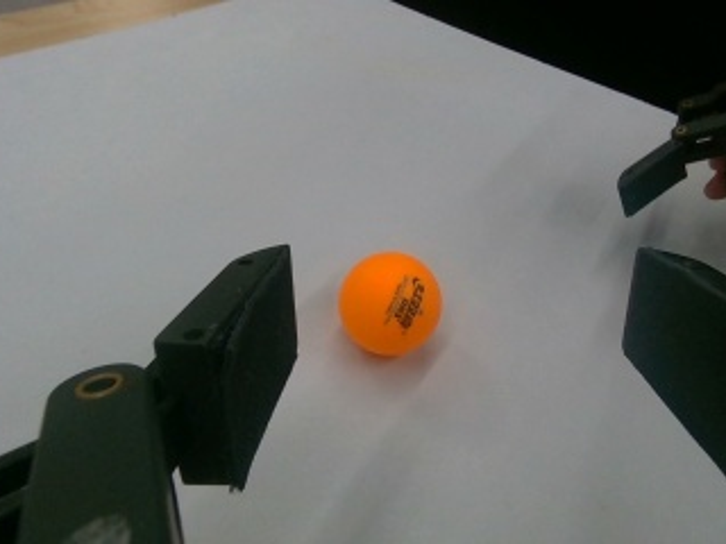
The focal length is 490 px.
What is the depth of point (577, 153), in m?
0.352
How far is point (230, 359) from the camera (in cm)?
6.8
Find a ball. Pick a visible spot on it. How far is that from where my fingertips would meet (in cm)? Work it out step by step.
Where the fingertips would meet: at (454, 281), depth ≈ 11.2 cm
Ball: at (389, 300), depth ≈ 17.6 cm
Ahead = object depth - fingertip depth = 17.6 - 11.2 = 6.4 cm
Right of the fingertips ≈ -1.8 cm
Down from the fingertips ≈ 0.8 cm
Distance = √(ahead² + right² + down²) = √(6.4² + (-1.8)² + 0.8²) = 6.7 cm
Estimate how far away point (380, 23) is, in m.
0.446
